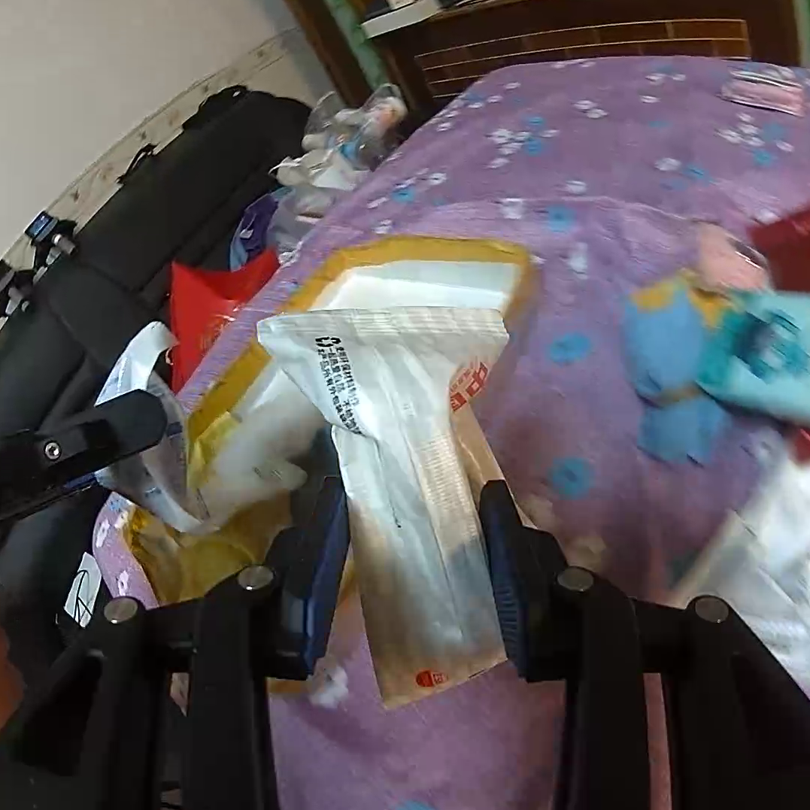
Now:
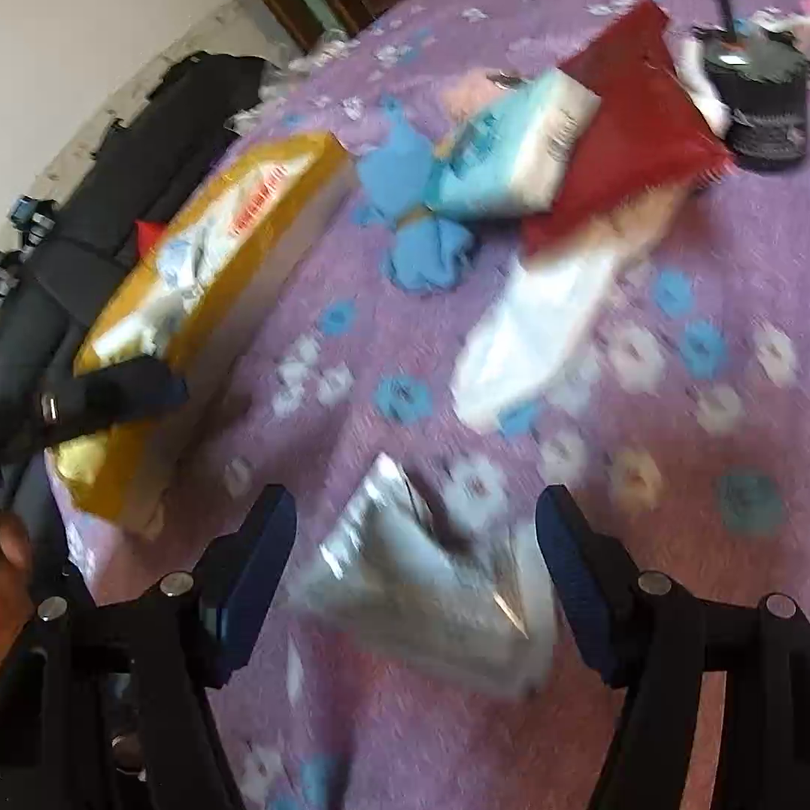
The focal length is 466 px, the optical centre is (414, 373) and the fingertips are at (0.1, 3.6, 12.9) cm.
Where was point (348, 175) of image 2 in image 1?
[532, 294]
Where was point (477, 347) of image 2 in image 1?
[748, 526]
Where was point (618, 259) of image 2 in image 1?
out of view
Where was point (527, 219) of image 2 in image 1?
out of view
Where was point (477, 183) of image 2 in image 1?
[792, 395]
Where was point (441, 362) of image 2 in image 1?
[707, 537]
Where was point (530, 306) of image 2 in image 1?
[794, 496]
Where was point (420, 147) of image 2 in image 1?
[694, 321]
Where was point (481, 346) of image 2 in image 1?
[752, 525]
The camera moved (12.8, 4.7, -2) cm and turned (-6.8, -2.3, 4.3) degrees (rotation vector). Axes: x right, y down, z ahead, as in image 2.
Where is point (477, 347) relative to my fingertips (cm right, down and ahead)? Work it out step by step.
Same point in image 1: (748, 526)
Lens distortion: too large to triangulate
Estimated depth ≈ 17.0 cm
Right of the camera = (x - centre x) · depth / focal length = (477 - 414) · 17.0 / 466 = 2.3 cm
Down from the camera = (y - centre y) · depth / focal length = (347 - 373) · 17.0 / 466 = -0.9 cm
From the fingertips = (right, down, depth) - fingertips = (2.3, -0.9, 17.0) - (0.1, 3.6, 12.9) = (2.2, -4.5, 4.1) cm
Between the fingers? no
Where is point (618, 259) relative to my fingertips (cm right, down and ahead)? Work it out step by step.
Same point in image 1: out of view, so can't triangulate
Estimated depth ≈ 15.2 cm
Right of the camera ≈ 7.3 cm
Down from the camera ≈ -4.1 cm
From the fingertips = (right, down, depth) - fingertips = (7.3, -4.1, 15.2) - (0.1, 3.6, 12.9) = (7.2, -7.7, 2.3) cm
Between the fingers? no
